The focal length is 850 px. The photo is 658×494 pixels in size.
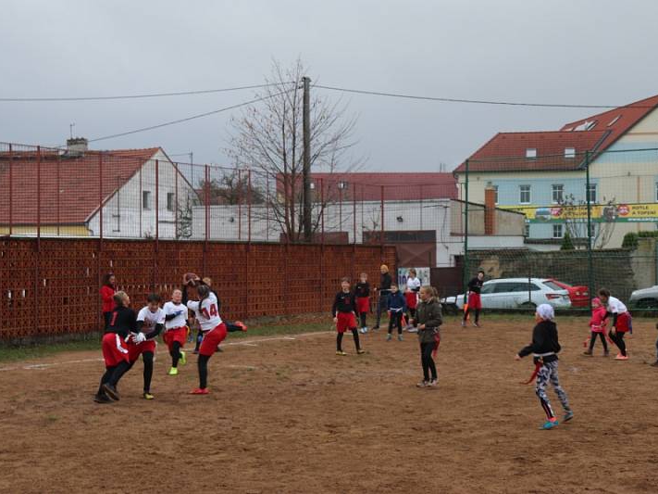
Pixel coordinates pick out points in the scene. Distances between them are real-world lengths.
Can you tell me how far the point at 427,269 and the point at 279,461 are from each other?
27.5 m

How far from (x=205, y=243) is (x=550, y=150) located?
4326 cm

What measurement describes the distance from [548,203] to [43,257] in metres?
39.3

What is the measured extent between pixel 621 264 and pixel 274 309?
45.5ft

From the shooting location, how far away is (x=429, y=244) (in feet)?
132

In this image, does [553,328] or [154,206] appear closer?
[553,328]

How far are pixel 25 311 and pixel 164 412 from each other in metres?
9.79

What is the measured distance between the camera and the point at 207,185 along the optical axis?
25.9m

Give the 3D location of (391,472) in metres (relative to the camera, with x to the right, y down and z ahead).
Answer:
(0.61, 2.22, 8.46)

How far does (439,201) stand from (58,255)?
22979mm

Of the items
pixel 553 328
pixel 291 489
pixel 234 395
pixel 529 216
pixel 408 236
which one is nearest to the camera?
pixel 291 489

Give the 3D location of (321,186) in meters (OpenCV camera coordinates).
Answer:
(-0.29, -2.33, 33.09)

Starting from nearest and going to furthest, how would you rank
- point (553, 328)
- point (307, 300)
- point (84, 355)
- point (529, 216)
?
point (553, 328) → point (84, 355) → point (307, 300) → point (529, 216)

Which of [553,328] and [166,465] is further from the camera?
[553,328]

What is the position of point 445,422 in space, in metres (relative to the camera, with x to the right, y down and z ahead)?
(1.53, 2.30, 11.24)

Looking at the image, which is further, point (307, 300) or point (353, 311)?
point (307, 300)

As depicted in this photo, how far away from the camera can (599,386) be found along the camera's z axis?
572 inches

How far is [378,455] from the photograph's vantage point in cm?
922

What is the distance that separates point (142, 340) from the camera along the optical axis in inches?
504

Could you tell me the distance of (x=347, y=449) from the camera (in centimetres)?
952

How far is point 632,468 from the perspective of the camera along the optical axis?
8607 mm

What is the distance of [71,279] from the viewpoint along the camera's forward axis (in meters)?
21.4

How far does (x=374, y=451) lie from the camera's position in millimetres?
9403
